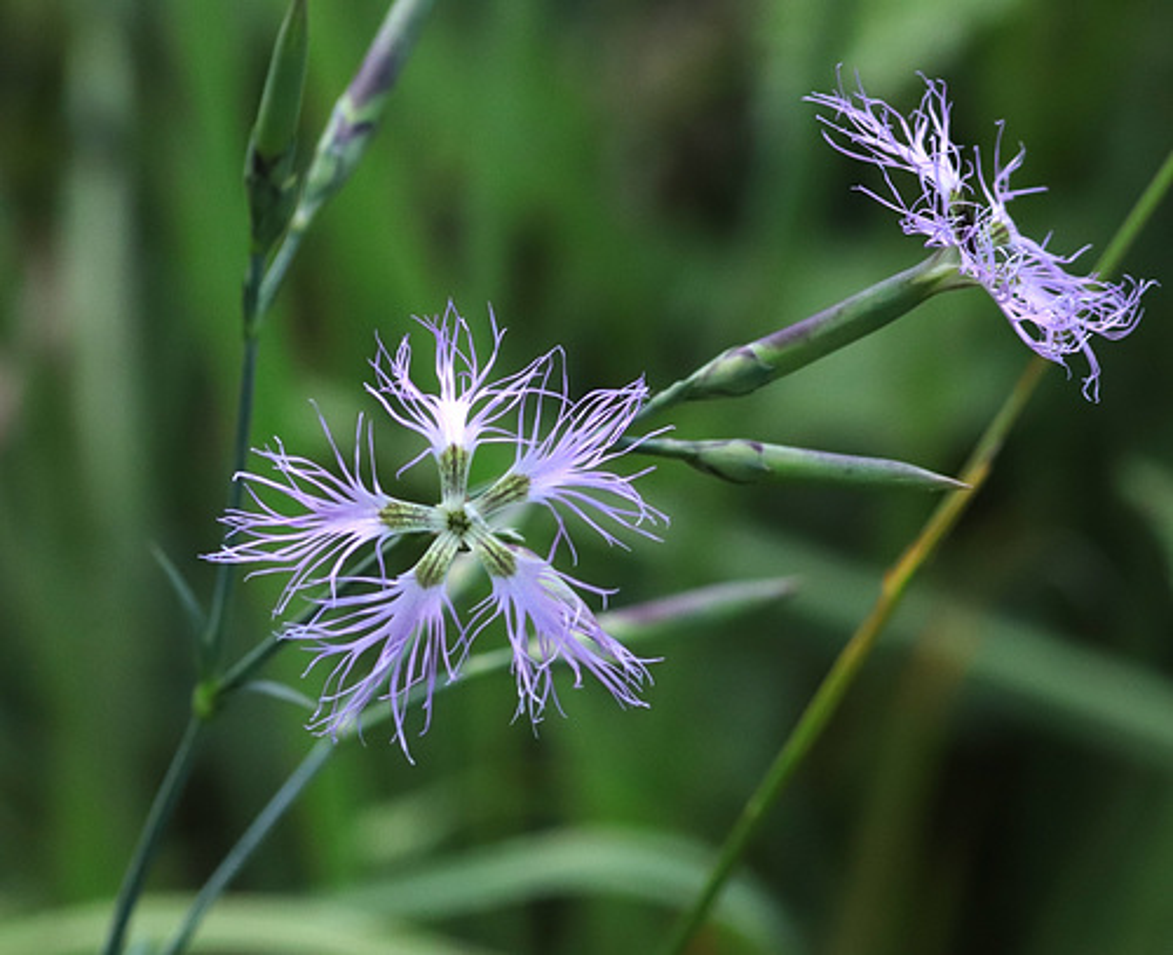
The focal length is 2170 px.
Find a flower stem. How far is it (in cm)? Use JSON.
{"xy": [812, 336], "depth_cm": 21.1}
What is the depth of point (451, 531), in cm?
21.0
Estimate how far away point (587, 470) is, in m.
0.21
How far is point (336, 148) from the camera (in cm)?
23.2
